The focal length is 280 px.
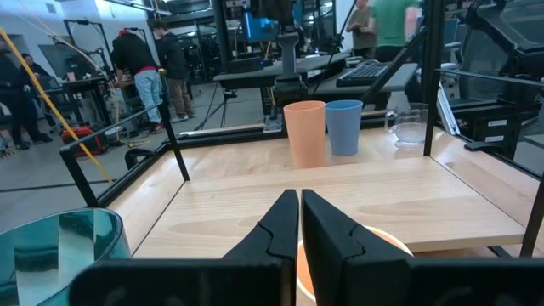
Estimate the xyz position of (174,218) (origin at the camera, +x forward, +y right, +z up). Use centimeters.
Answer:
(36.0, -13.1, -8.1)

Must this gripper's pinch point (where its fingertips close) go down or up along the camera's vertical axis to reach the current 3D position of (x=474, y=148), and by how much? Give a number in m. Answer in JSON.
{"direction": "up", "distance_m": 0.034}

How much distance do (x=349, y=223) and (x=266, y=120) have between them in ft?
2.594

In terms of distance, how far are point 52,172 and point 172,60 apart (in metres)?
2.191

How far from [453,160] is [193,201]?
46.4cm

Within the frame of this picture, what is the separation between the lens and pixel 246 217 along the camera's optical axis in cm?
34.0

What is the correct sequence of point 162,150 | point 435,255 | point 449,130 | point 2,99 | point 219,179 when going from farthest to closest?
1. point 2,99
2. point 162,150
3. point 449,130
4. point 219,179
5. point 435,255

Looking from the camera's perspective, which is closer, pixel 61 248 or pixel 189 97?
pixel 61 248

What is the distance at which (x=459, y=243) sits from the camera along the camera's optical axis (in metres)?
0.259

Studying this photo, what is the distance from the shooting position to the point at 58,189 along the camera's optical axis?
2800mm

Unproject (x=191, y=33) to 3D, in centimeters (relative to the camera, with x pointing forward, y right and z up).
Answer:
(434.7, -131.1, 194.5)

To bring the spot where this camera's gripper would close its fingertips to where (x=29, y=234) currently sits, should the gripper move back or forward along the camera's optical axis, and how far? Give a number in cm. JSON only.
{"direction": "forward", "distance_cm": 5.1}

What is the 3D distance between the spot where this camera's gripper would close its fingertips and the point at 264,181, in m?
0.318

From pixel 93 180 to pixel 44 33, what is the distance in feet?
7.866

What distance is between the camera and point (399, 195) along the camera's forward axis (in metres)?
0.342

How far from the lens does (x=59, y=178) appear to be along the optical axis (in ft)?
10.092

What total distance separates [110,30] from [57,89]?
1170mm

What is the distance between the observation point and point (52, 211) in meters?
2.367

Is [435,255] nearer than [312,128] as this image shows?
Yes

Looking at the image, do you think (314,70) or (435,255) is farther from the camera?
(314,70)

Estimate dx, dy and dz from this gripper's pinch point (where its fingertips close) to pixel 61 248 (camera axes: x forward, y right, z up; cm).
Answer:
(5.4, -13.8, -3.7)

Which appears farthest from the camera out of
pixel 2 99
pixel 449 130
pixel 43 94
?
pixel 2 99

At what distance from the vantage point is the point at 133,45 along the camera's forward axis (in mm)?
3866

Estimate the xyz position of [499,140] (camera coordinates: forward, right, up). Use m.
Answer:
(0.743, 0.615, 0.042)

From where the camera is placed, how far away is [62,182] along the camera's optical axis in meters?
2.982

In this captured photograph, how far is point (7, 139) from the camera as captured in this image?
4120mm

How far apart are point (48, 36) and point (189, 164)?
4.573m
